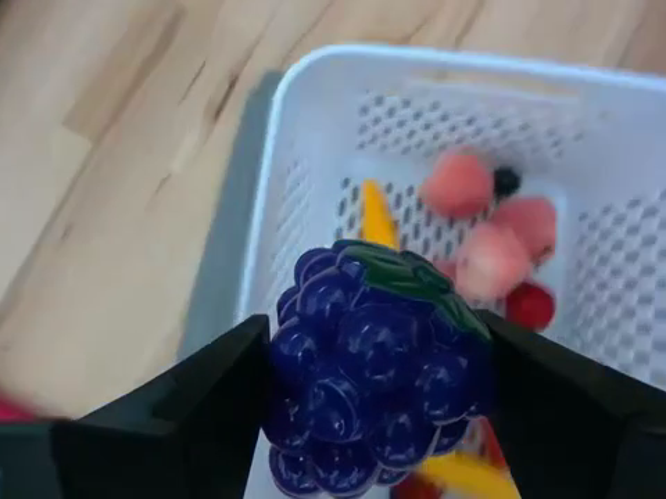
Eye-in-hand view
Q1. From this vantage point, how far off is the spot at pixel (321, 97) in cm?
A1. The distance between the lens and the spot at pixel (321, 97) is 16.9 cm.

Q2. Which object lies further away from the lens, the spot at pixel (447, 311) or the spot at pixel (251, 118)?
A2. Comparing the spot at pixel (447, 311) with the spot at pixel (251, 118), the object at greater depth is the spot at pixel (251, 118).

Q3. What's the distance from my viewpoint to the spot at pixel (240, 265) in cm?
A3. The spot at pixel (240, 265) is at a depth of 23.4 cm.

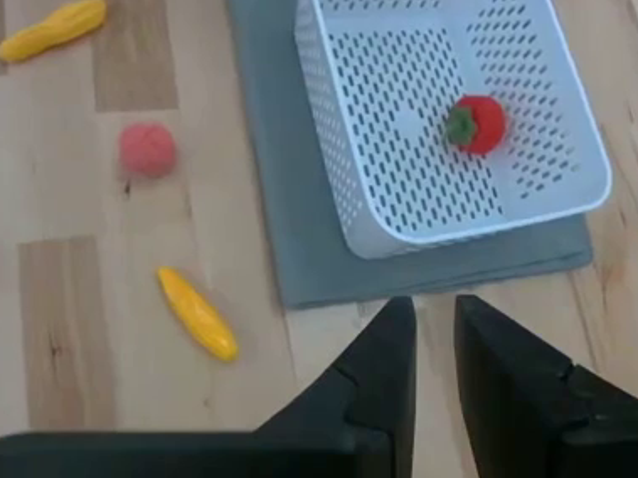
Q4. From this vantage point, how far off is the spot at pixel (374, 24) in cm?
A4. The distance between the lens and the spot at pixel (374, 24) is 38.3 cm.

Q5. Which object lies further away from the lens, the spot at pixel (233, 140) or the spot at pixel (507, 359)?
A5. Comparing the spot at pixel (233, 140) with the spot at pixel (507, 359), the object at greater depth is the spot at pixel (233, 140).

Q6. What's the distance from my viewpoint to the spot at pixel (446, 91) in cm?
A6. The spot at pixel (446, 91) is at a depth of 38.0 cm.

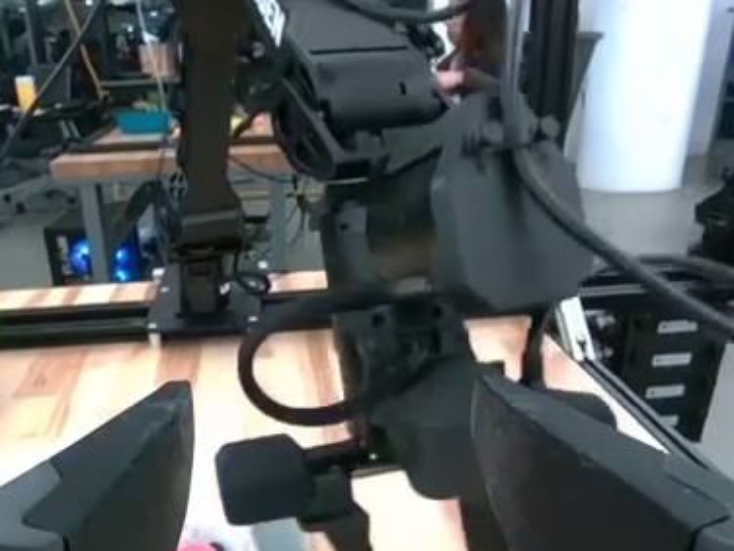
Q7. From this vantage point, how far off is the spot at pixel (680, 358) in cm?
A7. The distance between the lens and the spot at pixel (680, 358) is 78.4 cm.

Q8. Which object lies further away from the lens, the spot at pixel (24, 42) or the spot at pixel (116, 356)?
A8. Comparing the spot at pixel (24, 42) with the spot at pixel (116, 356), the object at greater depth is the spot at pixel (24, 42).

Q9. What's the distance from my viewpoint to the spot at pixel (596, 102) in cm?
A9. The spot at pixel (596, 102) is at a depth of 467.6 cm.

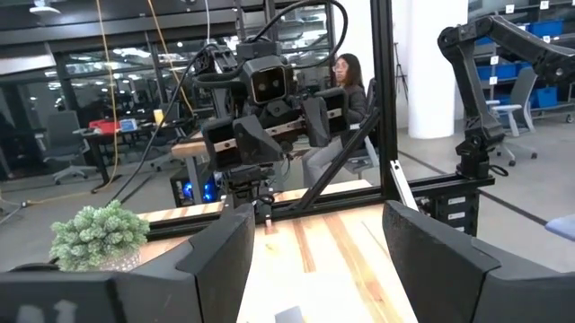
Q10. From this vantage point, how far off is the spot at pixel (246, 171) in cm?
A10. The distance between the lens and the spot at pixel (246, 171) is 67.3 cm.

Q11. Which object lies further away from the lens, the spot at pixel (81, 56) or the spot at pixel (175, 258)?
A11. Comparing the spot at pixel (81, 56) with the spot at pixel (175, 258), the object at greater depth is the spot at pixel (81, 56).

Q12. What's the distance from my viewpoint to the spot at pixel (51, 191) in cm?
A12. The spot at pixel (51, 191) is at a depth of 438.6 cm.

